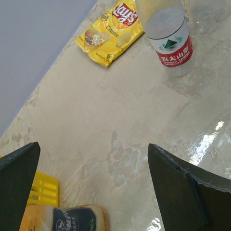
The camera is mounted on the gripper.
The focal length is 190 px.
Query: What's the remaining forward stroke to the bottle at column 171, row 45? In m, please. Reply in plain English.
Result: The remaining forward travel before the fingers are even with the bottle at column 171, row 45 is 0.213 meters.
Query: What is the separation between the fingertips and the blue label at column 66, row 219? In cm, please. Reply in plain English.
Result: Measured at the fingertips, my distance to the blue label at column 66, row 219 is 16.1 centimeters.
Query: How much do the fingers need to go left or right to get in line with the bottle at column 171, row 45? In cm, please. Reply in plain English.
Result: Seen from the wrist camera, the bottle at column 171, row 45 is offset from the fingertips by 12.3 centimeters to the right.
